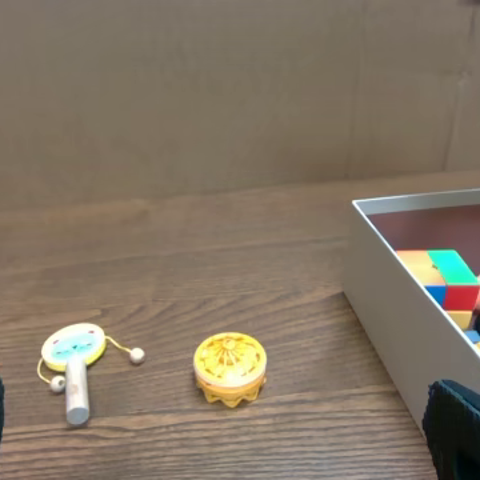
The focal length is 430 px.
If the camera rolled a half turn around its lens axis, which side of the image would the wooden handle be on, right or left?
Right
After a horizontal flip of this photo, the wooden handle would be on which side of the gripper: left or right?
Right
